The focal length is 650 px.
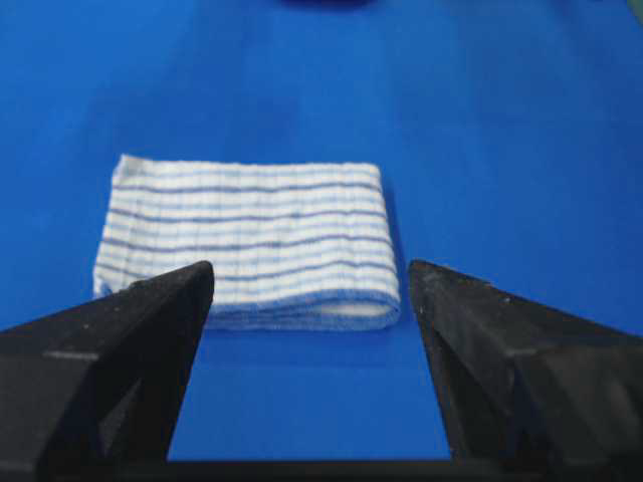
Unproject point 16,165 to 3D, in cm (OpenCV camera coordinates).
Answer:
(-21.7, -6.1, 47.0)

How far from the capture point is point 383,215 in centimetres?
43.0

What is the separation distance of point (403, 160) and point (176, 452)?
0.892ft

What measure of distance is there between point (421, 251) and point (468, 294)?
0.305 meters

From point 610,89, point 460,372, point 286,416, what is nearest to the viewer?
point 460,372

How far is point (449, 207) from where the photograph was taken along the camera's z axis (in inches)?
17.89

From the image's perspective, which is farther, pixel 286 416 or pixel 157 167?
pixel 157 167

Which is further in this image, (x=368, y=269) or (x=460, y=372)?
(x=368, y=269)

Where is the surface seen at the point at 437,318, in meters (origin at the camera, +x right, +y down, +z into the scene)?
(0.025, 0.014, 0.134)

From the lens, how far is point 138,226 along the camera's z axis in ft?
1.375

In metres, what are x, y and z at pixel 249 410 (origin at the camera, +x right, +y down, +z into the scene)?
(-0.035, 0.083, 0.338)

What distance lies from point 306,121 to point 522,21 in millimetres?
285

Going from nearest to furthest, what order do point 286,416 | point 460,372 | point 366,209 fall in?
point 460,372, point 286,416, point 366,209

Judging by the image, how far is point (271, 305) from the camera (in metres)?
0.374

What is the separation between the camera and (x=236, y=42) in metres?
0.604

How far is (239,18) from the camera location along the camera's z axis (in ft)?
2.094

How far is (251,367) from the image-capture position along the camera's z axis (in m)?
0.357

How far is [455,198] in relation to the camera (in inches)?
18.13

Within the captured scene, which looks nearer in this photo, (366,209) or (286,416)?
(286,416)

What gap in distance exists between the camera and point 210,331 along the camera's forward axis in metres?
0.372

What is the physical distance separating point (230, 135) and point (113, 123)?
0.305 ft

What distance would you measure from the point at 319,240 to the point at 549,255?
150 millimetres

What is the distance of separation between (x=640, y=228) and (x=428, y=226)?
0.475 feet
